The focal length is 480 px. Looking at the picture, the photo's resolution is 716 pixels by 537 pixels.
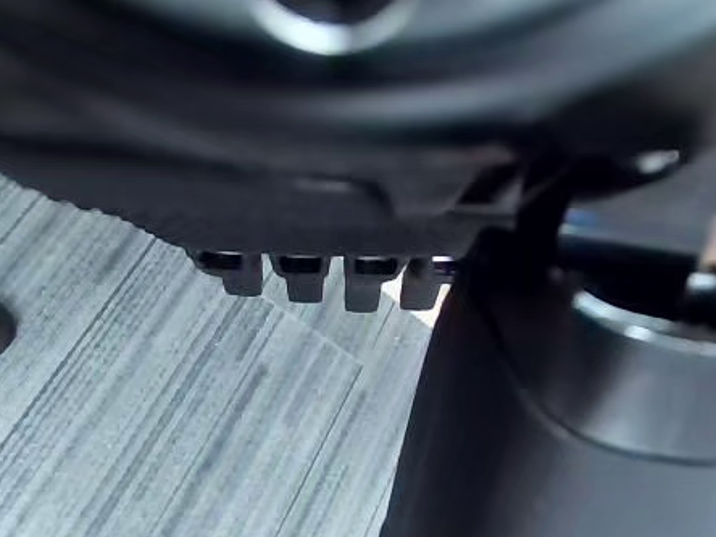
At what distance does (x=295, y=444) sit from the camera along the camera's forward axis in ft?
1.976

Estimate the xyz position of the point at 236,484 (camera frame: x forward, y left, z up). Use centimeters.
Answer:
(55.5, 15.0, -26.4)

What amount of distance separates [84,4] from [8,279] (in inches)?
22.67

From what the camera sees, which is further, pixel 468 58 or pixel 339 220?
pixel 339 220

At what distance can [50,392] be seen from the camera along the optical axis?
49.2 cm

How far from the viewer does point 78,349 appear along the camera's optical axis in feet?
1.689

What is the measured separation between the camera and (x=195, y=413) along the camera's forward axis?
554mm

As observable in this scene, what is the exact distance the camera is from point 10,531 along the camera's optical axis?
1.453ft

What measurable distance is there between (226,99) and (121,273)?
57.5 cm

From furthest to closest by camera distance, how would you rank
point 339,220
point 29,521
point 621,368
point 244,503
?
point 244,503 > point 29,521 > point 339,220 > point 621,368

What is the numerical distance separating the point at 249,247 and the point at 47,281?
53.8 centimetres

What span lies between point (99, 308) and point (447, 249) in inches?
21.84

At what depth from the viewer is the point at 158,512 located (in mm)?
509

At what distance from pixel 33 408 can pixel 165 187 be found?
1.818ft

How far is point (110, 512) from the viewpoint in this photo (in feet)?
1.597

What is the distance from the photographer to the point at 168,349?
21.94 inches

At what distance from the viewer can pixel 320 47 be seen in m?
0.042

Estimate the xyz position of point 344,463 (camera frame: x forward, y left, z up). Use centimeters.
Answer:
(62.8, 1.9, -26.8)

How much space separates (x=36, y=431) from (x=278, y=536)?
11.89 inches

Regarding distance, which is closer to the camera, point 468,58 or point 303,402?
point 468,58

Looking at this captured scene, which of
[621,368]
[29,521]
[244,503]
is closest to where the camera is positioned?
[621,368]

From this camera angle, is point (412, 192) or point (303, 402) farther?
point (303, 402)

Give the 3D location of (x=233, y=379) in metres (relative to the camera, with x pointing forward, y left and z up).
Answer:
(0.584, 0.157, -0.139)
